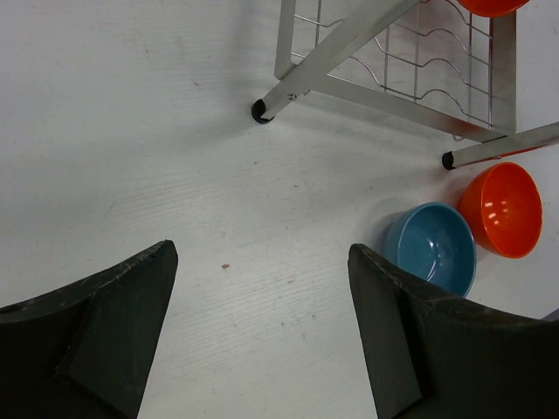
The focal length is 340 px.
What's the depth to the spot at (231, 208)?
~31.3 centimeters
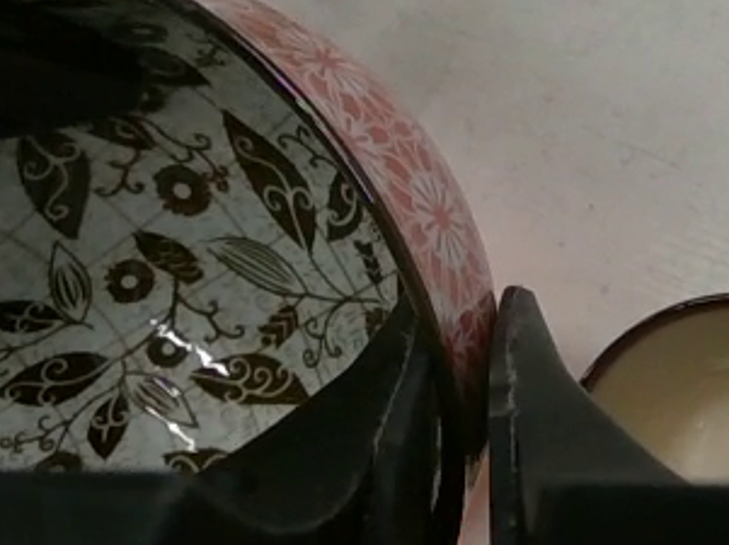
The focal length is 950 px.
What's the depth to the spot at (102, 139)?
~18.2 centimeters
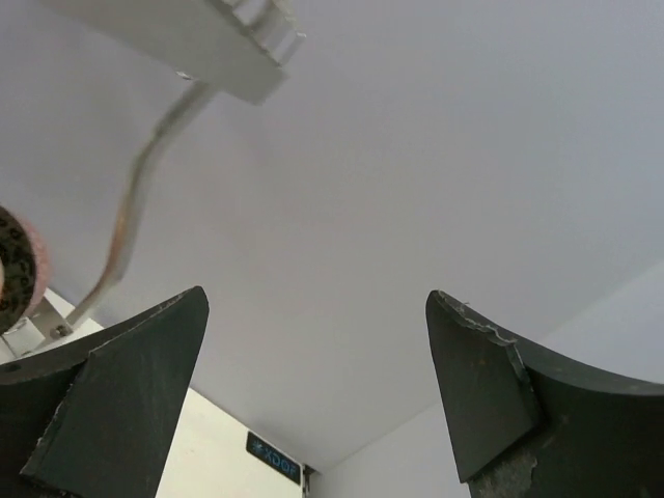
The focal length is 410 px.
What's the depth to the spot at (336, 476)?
~61.9 centimeters
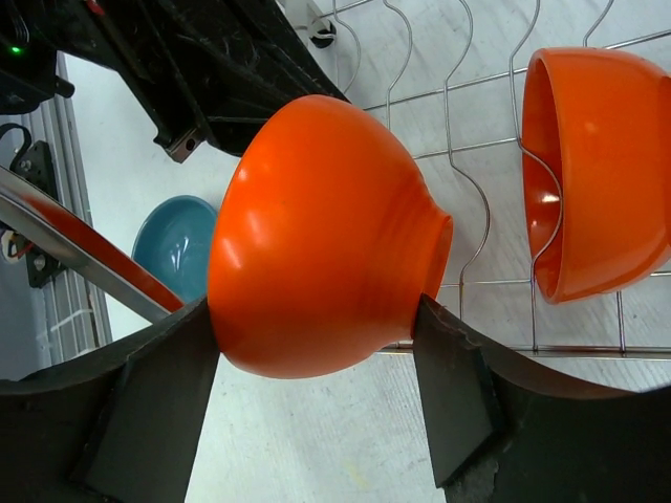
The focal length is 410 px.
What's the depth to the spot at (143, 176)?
~45.3 centimeters
